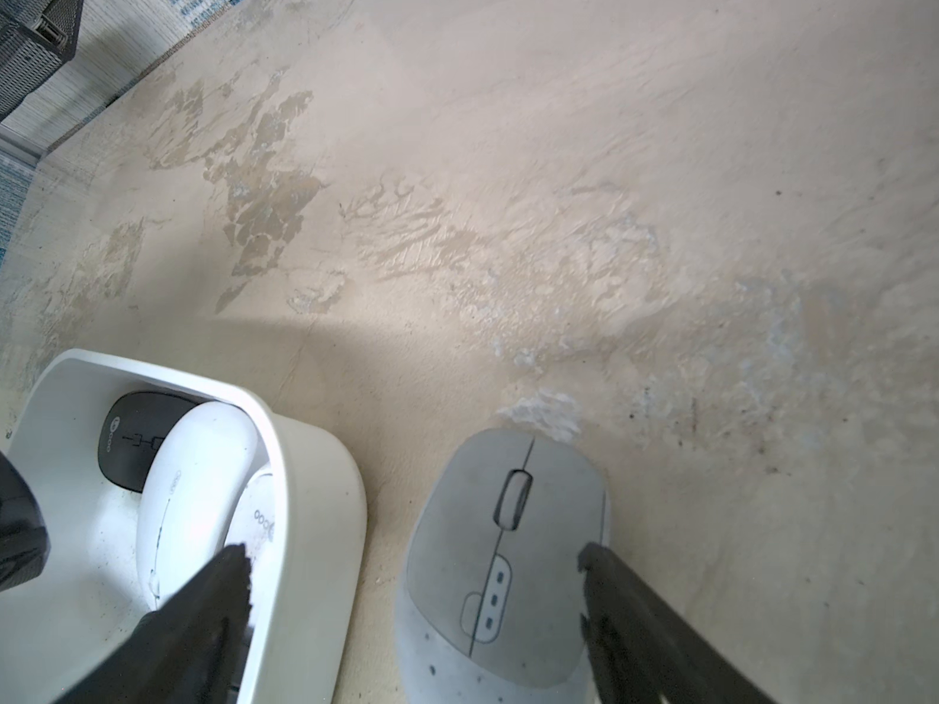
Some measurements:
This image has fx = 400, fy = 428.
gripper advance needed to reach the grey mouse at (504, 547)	23 millimetres
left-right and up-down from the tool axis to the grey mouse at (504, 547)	right by 28 millimetres / down by 21 millimetres
